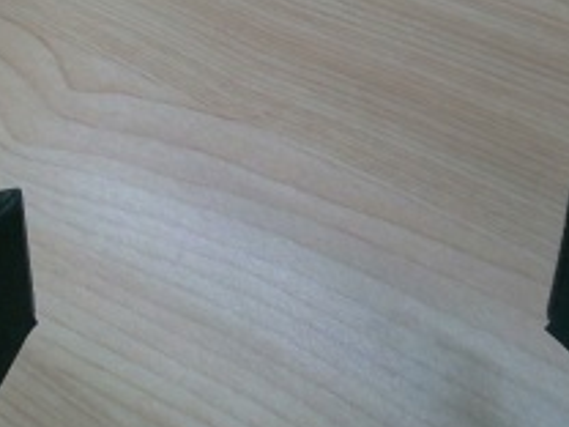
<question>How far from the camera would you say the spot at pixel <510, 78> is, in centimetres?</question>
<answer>17.8 cm</answer>
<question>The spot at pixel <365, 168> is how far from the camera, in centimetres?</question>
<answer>16.9 cm</answer>
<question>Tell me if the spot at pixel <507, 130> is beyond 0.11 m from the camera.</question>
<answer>Yes</answer>
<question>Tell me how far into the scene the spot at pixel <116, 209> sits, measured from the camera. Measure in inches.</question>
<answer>6.7 in</answer>
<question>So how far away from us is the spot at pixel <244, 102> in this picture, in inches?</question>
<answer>7.2 in</answer>
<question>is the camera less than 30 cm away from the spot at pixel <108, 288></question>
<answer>Yes</answer>
